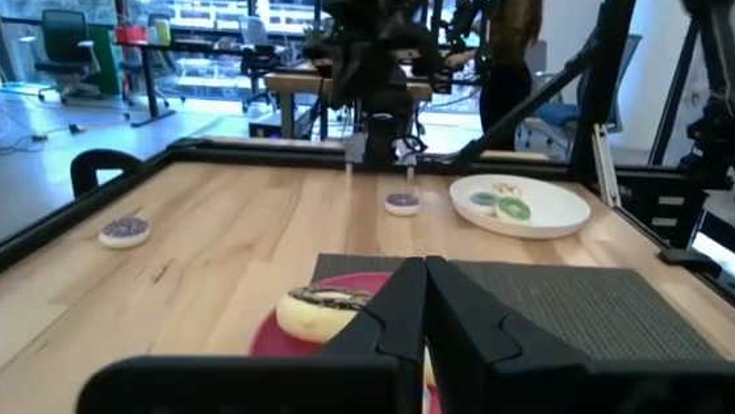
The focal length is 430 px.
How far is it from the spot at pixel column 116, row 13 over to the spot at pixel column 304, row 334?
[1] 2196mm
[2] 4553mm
2
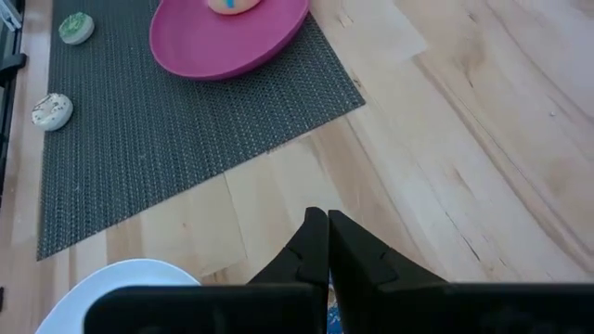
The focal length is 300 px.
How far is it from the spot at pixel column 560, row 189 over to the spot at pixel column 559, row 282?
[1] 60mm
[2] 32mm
1
